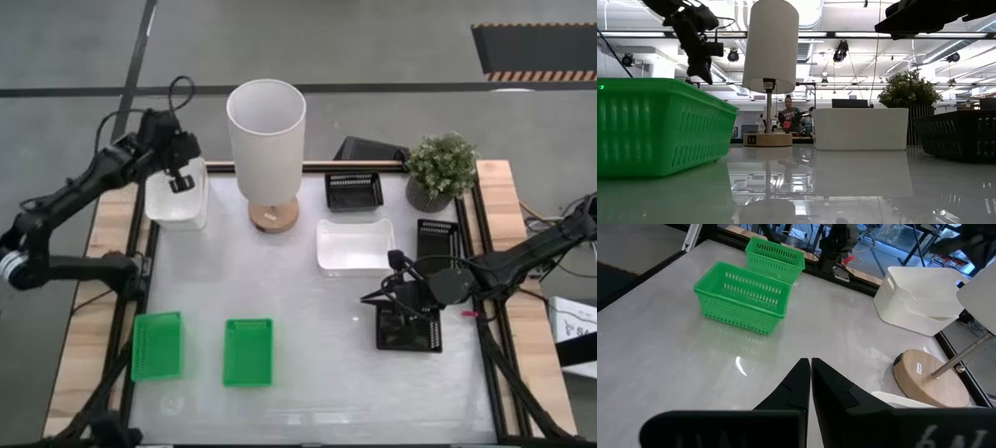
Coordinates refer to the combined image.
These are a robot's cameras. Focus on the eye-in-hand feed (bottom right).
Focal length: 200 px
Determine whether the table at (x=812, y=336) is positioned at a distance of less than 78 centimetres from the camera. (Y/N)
Y

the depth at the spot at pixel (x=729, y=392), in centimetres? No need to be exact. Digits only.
28

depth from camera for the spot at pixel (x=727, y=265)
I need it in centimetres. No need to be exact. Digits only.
42

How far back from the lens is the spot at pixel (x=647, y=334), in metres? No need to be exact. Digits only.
0.30

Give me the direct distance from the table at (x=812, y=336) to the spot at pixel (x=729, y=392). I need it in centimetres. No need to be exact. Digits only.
20

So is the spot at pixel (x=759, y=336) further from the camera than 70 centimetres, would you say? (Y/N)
N

